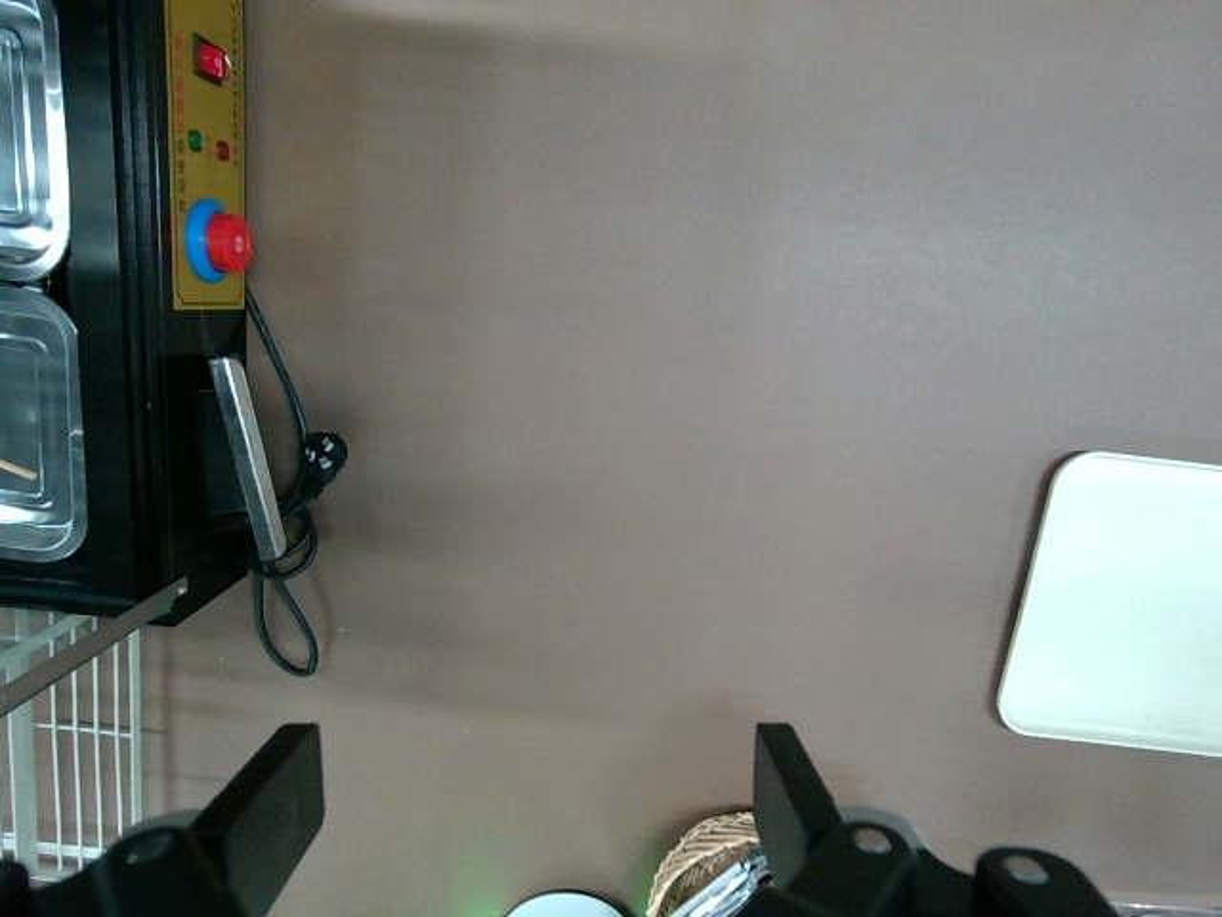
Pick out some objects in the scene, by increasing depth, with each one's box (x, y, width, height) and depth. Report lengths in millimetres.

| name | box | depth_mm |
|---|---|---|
| black machine | [0, 724, 1115, 193] | 105 |
| black machine | [0, 0, 252, 625] | 457 |
| clear plastic container | [0, 285, 88, 277] | 468 |
| white rectangular tray | [999, 453, 223, 302] | 630 |
| woven wicker basket | [647, 812, 113, 105] | 642 |
| white wire rack | [0, 609, 143, 272] | 687 |

